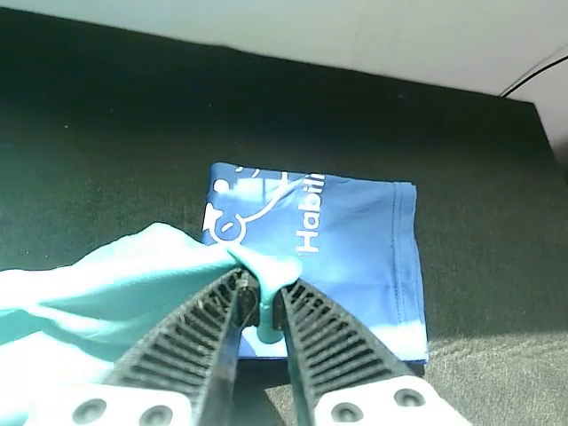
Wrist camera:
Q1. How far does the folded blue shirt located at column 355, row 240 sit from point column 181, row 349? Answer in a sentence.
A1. A straight line from point column 181, row 349 to the folded blue shirt located at column 355, row 240 would be 26.4 cm long.

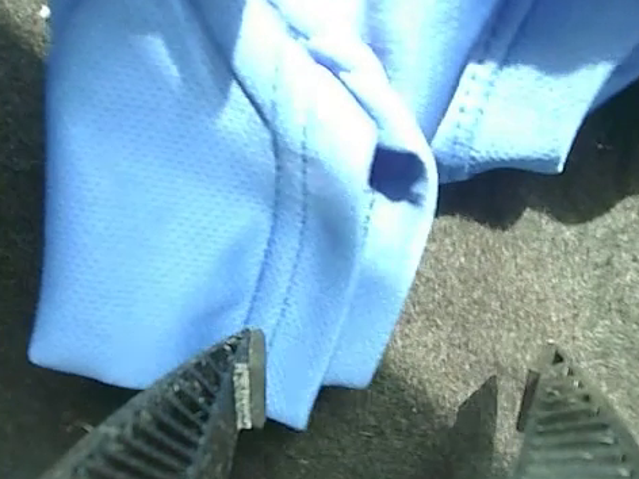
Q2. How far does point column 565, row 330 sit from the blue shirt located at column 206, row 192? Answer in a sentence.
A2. A straight line from the blue shirt located at column 206, row 192 to point column 565, row 330 would be 9.8 cm long.

